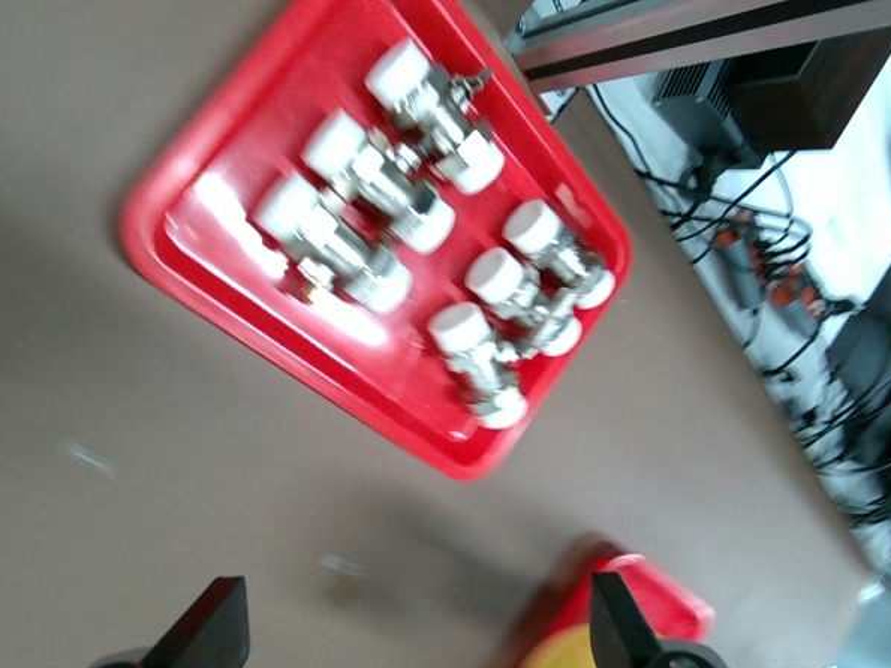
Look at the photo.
* **the metal fittings at (381, 196) in-plane TCP correction:** Left by 0.040 m; up by 0.152 m.
* **the metal fittings at (381, 196) offset from the jaw tips along pointing direction:** 0.225 m.
